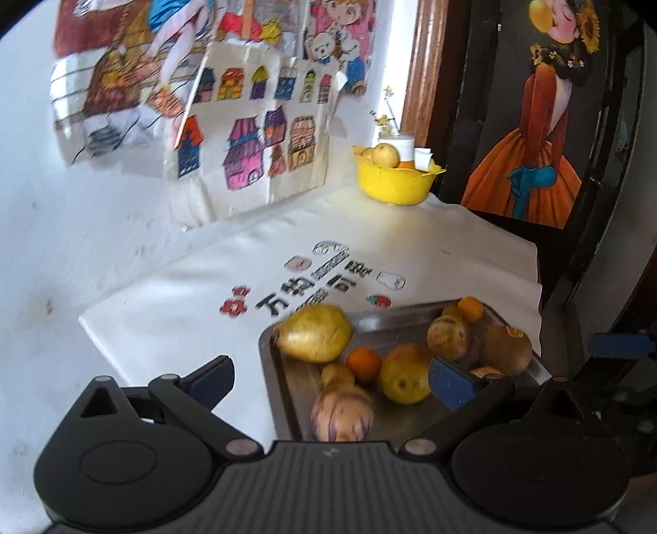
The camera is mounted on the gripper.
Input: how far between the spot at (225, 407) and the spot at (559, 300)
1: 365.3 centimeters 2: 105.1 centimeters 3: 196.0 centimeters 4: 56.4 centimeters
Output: 3
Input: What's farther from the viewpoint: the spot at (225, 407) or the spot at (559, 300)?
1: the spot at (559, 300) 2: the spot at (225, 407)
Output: 1
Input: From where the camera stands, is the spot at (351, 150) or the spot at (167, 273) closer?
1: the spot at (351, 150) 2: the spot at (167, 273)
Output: 2
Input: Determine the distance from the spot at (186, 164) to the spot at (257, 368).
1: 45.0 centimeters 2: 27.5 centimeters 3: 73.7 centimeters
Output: 2
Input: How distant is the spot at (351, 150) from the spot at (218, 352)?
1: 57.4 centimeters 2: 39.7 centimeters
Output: 1
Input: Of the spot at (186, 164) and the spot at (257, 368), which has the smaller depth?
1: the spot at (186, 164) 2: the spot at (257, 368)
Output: 2
